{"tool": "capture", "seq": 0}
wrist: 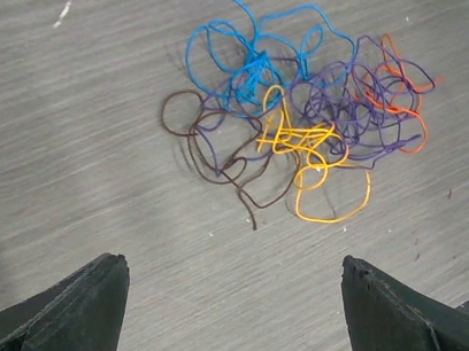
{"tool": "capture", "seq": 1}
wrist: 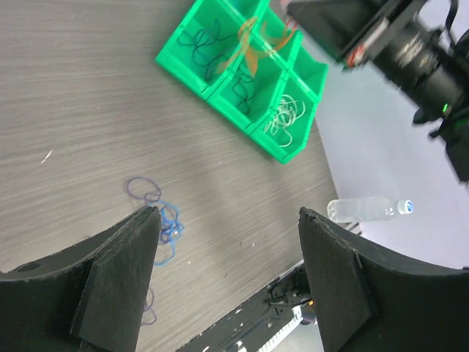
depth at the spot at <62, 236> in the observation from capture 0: 0.340 meters
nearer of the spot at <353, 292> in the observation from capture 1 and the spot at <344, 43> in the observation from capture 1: The spot at <353, 292> in the observation from capture 1
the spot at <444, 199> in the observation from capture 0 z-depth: 0.447 meters
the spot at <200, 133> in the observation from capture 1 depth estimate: 0.591 meters
